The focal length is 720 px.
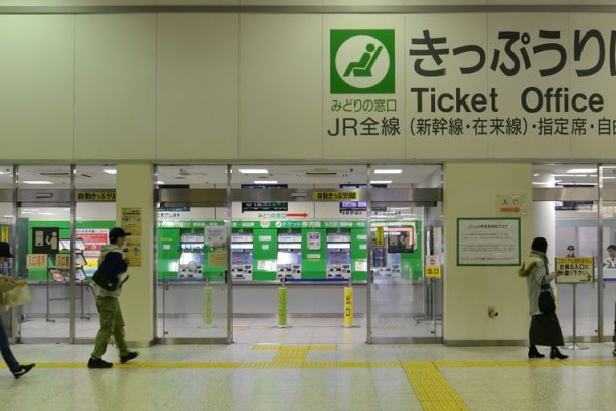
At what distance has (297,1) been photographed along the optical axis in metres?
9.69

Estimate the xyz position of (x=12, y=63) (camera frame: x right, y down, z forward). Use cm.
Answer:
(-398, -192, 982)

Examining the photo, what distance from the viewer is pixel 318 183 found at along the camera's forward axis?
9967 millimetres

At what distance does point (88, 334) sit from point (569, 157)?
7171 millimetres

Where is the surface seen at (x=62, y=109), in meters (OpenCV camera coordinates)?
(-3.31, -1.30, 9.79)

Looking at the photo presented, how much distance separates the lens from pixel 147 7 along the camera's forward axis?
9752 millimetres

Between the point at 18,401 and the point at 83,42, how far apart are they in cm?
505

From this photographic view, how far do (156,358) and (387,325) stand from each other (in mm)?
3155

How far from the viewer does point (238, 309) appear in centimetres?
1334

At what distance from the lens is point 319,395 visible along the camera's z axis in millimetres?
6838

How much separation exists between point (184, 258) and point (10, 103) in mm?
3130

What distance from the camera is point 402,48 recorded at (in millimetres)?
9639

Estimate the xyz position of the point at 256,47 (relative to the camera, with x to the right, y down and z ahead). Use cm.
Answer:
(-70, -214, 970)

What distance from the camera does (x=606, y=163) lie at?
9707 mm

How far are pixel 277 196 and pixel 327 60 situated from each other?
197cm

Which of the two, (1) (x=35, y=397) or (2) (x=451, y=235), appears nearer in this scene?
(1) (x=35, y=397)

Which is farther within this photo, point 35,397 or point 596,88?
point 596,88

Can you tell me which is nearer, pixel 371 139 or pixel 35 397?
pixel 35 397

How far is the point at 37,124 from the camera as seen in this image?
386 inches

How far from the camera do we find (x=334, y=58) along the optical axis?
966 centimetres

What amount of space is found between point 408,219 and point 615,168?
9.69 feet
